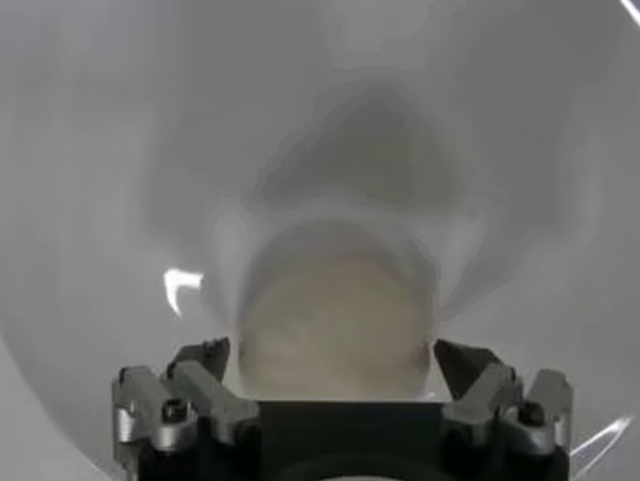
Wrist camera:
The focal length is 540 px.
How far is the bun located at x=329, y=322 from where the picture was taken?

24.1 cm

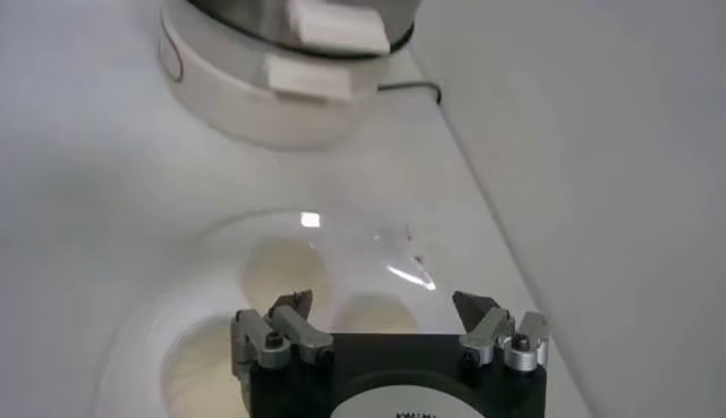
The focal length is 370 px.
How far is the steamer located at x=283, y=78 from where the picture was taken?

36.6 cm

